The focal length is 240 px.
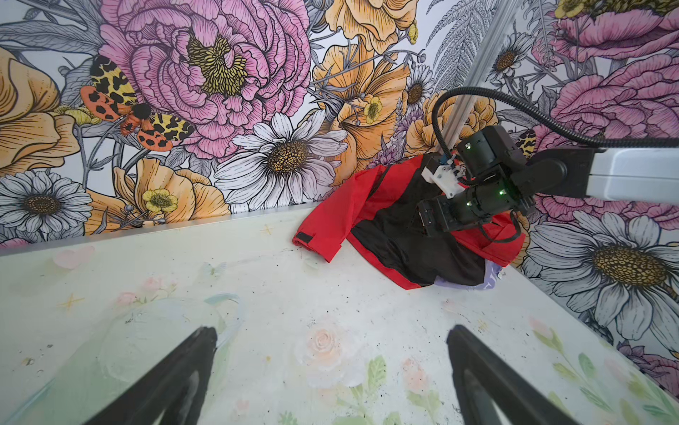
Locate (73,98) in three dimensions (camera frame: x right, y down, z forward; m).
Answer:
(-0.410, -0.163, 0.350)

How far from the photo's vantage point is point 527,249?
70.9cm

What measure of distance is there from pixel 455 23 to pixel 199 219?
791mm

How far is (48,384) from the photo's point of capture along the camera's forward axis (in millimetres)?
285

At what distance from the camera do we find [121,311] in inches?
14.29

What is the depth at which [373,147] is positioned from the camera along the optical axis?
2.353ft

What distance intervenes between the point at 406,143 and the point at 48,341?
0.85m

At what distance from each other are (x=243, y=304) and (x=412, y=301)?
32.8cm

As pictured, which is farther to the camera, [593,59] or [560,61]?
[560,61]

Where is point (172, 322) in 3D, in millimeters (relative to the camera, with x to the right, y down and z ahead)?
(-259, 158, 369)

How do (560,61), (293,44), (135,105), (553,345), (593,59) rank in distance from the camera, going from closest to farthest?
(135,105) → (293,44) → (553,345) → (593,59) → (560,61)

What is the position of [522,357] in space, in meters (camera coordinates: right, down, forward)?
(0.337, 0.249, 0.464)

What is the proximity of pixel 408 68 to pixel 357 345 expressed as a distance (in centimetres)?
61.5

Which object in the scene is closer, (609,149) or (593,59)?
(609,149)

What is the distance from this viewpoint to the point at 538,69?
2.053 feet

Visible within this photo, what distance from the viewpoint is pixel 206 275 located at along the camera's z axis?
442 mm

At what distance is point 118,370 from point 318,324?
0.27 meters

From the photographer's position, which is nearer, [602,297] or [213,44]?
[213,44]

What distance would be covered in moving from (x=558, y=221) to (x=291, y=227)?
0.69m

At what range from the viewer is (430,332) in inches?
18.06

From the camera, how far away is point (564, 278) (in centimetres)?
65.0

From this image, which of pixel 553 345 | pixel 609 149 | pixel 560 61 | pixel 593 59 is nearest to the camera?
pixel 609 149

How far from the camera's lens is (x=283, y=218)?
0.61 m
